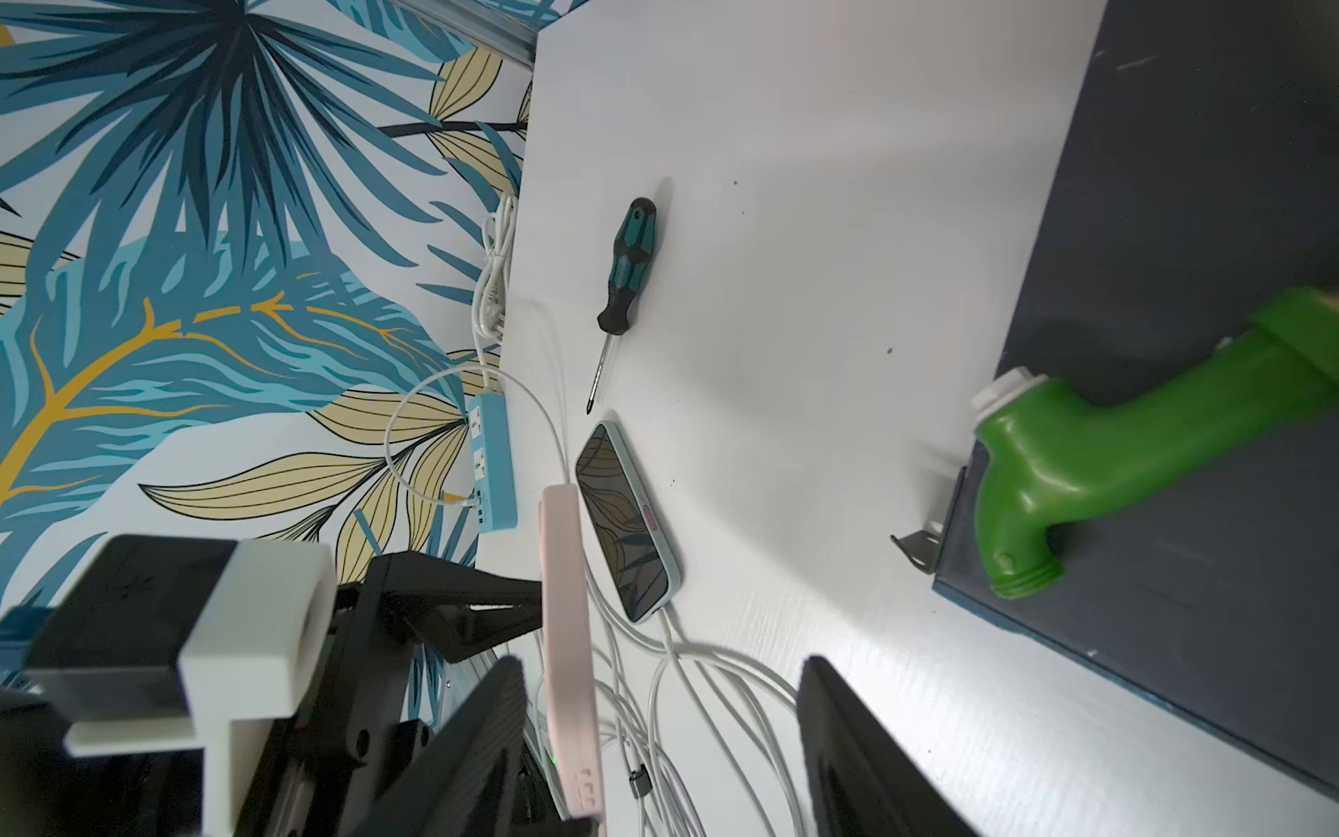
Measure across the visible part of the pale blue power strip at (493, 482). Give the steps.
Real size: about 15.7 cm
Edge pixels: (484, 394), (499, 530)
Apparent size = sqrt((499 - 484)^2 + (530 - 394)^2) = 137 px
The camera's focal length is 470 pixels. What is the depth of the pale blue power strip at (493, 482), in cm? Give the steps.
Depth = focal length * real size / apparent size = 470 * 15.7 / 137 = 53.9 cm
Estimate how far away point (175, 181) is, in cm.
44.8
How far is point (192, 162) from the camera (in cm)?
45.2
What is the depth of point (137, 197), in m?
0.436
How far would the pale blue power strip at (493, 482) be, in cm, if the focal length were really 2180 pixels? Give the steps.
Depth = focal length * real size / apparent size = 2180 * 15.7 / 137 = 249.8 cm
